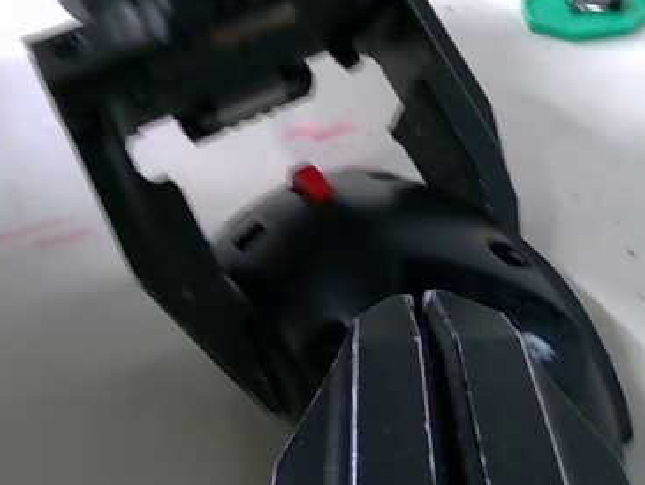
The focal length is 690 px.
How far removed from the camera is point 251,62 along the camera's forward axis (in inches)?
6.43

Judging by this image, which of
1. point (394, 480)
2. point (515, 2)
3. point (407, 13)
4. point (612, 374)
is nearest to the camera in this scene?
point (394, 480)

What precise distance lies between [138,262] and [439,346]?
8.2 cm

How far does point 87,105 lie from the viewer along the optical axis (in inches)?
5.79

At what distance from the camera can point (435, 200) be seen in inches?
5.91

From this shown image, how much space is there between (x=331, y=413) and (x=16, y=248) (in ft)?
0.568

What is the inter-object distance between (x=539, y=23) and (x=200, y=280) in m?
0.179

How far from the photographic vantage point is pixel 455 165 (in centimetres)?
16.2

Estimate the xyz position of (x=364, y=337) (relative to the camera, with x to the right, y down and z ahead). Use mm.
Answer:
(5, 10, 75)

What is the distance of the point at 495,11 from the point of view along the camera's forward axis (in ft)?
0.925

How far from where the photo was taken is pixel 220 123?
17.7 cm

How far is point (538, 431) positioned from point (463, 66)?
11.2cm

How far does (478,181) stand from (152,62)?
0.246 ft

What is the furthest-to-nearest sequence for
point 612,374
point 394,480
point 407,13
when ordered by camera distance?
1. point 407,13
2. point 612,374
3. point 394,480

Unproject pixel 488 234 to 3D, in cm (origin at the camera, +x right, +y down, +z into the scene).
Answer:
(3.4, -0.2, 14.0)

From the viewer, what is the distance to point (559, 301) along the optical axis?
12.8 centimetres

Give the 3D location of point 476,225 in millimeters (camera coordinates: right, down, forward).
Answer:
(32, -3, 142)

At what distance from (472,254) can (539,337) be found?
2.1 centimetres

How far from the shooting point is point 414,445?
61 mm

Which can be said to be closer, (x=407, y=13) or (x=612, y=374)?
(x=612, y=374)

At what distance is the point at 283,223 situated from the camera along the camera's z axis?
155mm

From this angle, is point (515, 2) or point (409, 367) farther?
point (515, 2)
